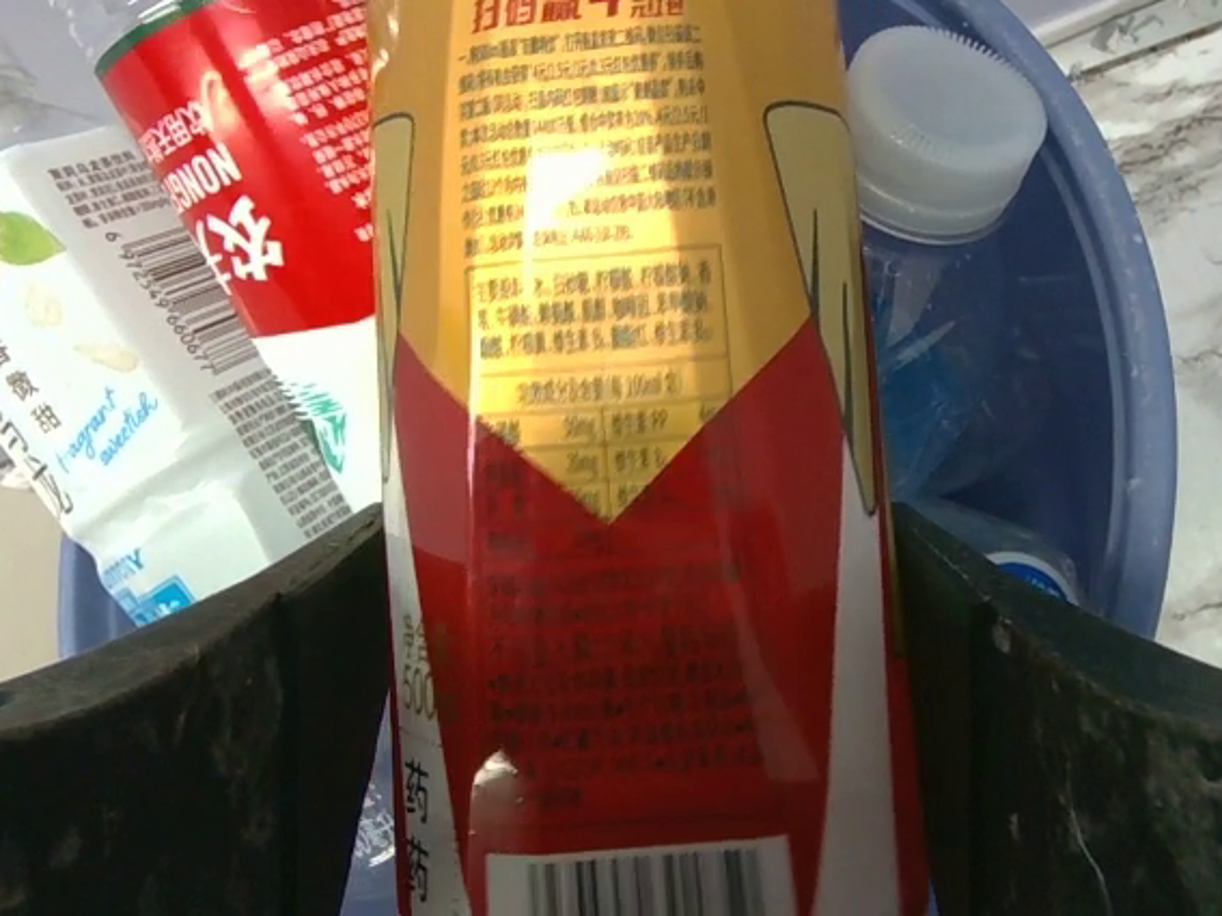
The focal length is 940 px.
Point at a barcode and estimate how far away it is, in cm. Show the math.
Pixel: (164, 257)
Endpoints: (151, 238), (238, 364)
Size in pixels = sqrt((238 - 151)^2 + (364 - 238)^2) = 153 px
Actual size ≈ 3.0 cm
Distance from the camera = focal length * actual size / size in pixels = 940 * 3.0 / 153 = 18.4 cm
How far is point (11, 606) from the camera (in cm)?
48.8
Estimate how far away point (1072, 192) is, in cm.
13.8
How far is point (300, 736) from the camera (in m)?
0.107
